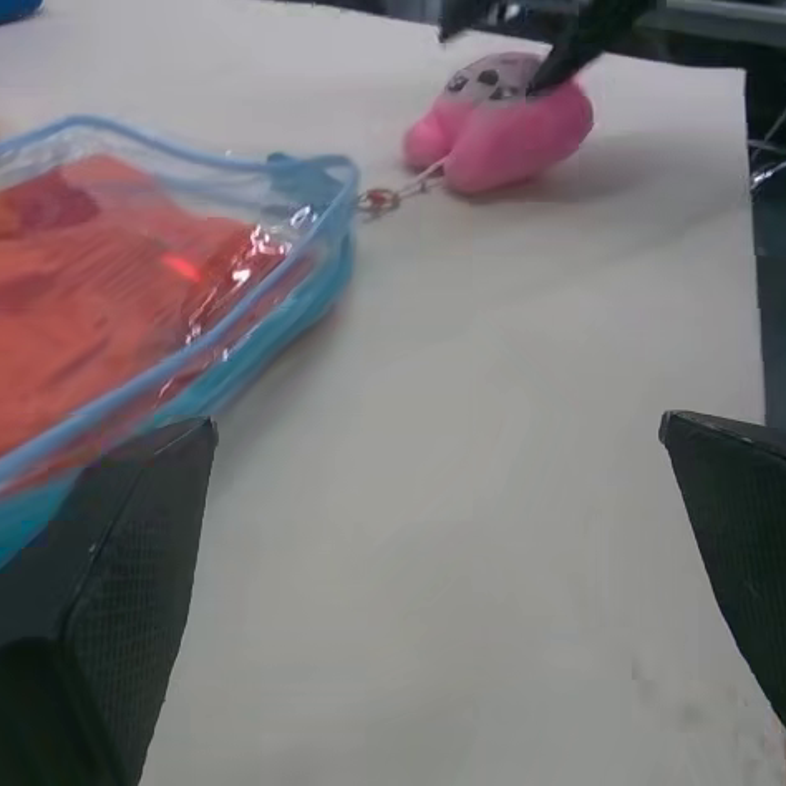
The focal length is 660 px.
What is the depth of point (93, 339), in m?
0.20
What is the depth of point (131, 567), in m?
0.07
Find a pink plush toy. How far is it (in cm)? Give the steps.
Pixel: (496, 138)
Endpoints: (446, 87), (545, 168)
Apparent size = sqrt((545 - 446)**2 + (168 - 87)**2) = 128 px
Actual size ~ 7.1 cm
Depth = focal length * actual size / apparent size = 660 * 7.1 / 128 = 36.6 cm
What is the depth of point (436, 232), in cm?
31.8
